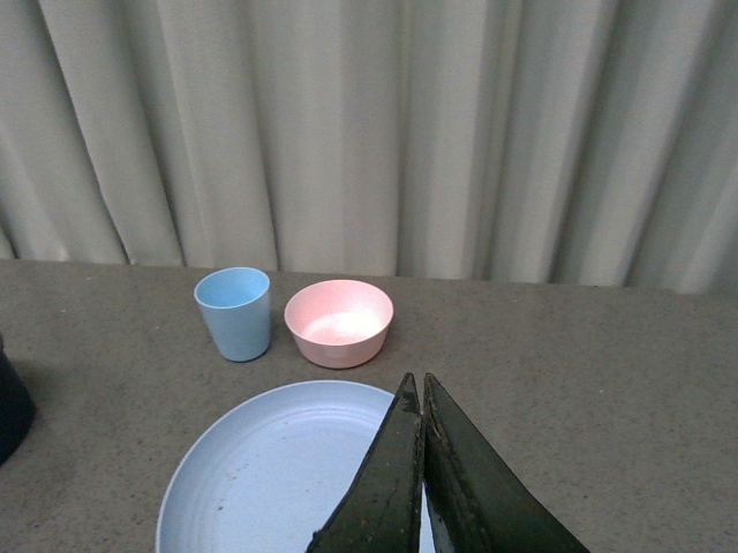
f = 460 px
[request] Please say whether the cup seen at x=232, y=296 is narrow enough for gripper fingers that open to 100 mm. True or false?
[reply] true
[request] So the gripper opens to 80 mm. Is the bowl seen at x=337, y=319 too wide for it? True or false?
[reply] true
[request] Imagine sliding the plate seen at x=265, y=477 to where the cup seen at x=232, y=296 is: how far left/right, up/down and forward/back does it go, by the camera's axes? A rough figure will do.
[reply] 69 mm left, 144 mm up, 141 mm forward
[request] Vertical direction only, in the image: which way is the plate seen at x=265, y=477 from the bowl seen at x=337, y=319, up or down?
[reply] down
